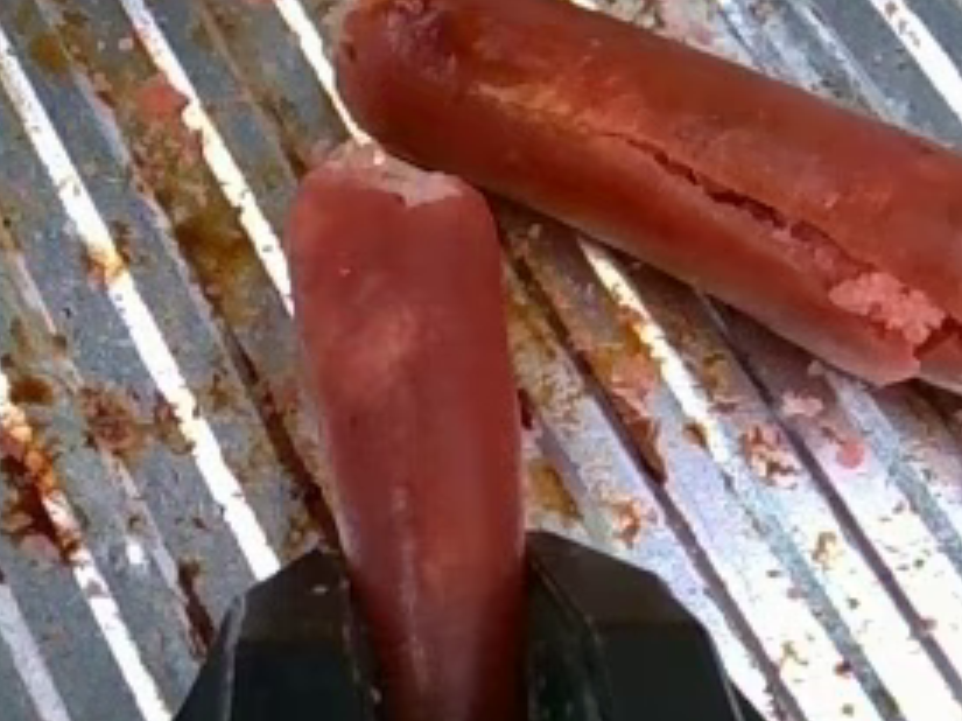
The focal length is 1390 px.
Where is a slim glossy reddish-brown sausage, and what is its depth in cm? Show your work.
Location: (904, 260)
Edge pixels: (860, 375), (945, 153)
Span in pixels = √((945 − 860)² + (375 − 153)²) = 238 px
Actual span ≈ 1.8 cm
Depth = focal length × actual span ÷ span in pixels = 1390 × 1.8 ÷ 238 = 10.5 cm
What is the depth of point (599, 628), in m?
0.08
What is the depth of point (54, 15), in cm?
12.1
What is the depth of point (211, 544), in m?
0.11
